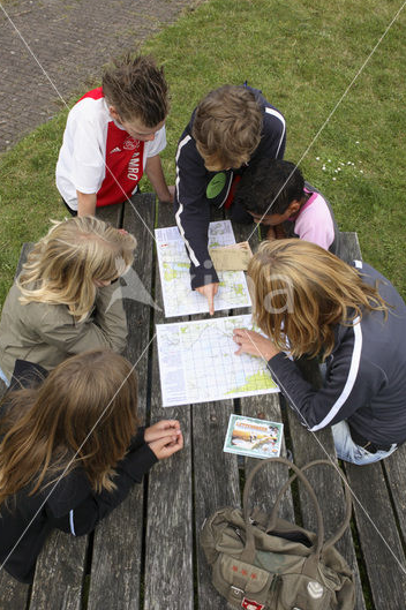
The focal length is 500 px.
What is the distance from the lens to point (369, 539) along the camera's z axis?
185cm

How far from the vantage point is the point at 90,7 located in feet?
19.6

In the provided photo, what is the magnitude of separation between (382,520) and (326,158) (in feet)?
11.0

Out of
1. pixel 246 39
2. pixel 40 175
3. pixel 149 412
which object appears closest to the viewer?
pixel 149 412

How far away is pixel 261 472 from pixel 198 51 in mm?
4947

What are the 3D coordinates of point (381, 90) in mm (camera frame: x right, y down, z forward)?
(1820, -2192, 5057)

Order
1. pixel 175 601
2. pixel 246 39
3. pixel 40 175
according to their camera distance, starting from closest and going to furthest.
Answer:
1. pixel 175 601
2. pixel 40 175
3. pixel 246 39

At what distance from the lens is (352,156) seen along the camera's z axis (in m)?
4.48

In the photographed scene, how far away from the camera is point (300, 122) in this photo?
15.5 ft

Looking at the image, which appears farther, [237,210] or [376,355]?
[237,210]

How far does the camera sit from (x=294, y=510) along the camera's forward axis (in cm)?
186

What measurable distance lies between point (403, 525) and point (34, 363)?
1.55 metres

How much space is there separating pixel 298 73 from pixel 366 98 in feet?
2.55

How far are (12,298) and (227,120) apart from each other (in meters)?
1.22

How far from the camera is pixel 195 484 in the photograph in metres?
1.80

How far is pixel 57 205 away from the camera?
4107mm

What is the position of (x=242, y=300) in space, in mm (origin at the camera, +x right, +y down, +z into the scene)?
(185, -23, 2341)

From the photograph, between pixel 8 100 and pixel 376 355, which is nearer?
pixel 376 355

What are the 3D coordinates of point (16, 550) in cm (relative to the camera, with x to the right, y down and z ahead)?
(-59, 78, 162)

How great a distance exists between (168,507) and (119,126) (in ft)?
5.74

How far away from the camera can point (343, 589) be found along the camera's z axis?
1.53m

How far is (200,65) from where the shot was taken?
207 inches

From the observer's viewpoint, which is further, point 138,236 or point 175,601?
point 138,236
